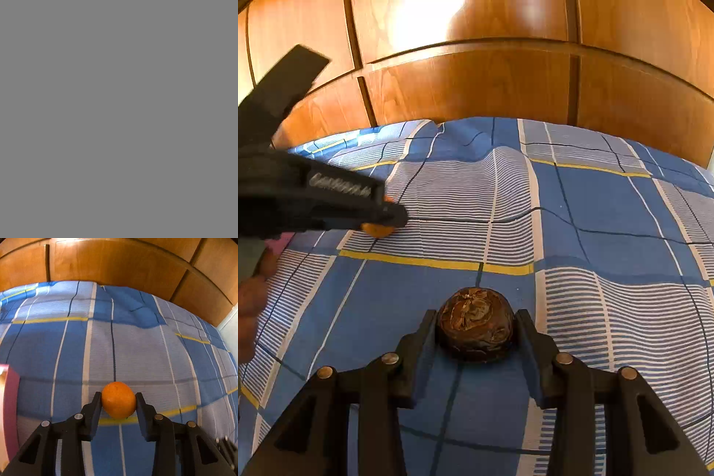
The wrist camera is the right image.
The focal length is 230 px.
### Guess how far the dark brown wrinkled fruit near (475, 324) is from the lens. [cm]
Approx. 10.0 cm.

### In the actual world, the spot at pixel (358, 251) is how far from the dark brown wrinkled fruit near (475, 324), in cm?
Approx. 12.5 cm.

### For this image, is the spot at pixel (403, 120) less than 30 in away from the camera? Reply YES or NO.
YES.

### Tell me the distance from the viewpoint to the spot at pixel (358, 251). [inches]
Approx. 6.8 in.

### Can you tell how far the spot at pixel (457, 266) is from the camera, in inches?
Approx. 6.0 in.

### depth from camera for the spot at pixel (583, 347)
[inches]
Approx. 3.8 in.

